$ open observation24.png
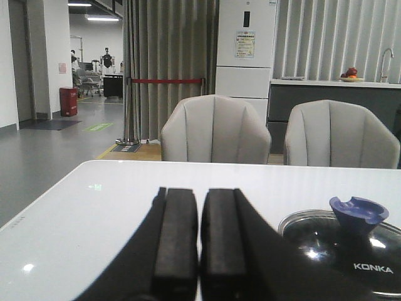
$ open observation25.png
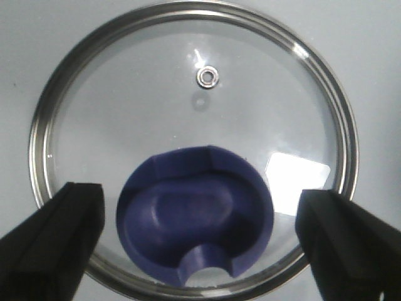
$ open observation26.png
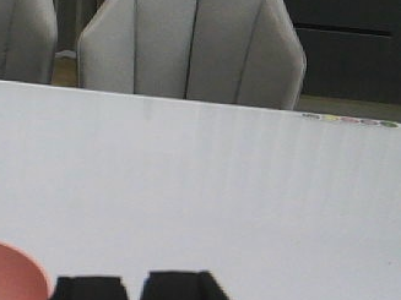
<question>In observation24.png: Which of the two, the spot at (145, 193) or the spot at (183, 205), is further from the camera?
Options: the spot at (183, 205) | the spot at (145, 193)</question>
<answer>the spot at (145, 193)</answer>
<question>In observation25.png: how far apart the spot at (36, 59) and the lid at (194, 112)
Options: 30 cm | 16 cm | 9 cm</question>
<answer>9 cm</answer>
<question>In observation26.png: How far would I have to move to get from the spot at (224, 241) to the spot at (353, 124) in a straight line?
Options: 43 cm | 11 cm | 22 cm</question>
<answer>43 cm</answer>
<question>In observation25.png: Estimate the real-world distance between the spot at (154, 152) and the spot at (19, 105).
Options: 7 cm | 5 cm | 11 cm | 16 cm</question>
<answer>7 cm</answer>
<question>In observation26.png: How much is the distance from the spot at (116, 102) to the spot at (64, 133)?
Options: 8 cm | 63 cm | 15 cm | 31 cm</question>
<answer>15 cm</answer>
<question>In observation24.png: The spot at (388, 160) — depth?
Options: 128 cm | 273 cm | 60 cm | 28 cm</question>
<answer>128 cm</answer>
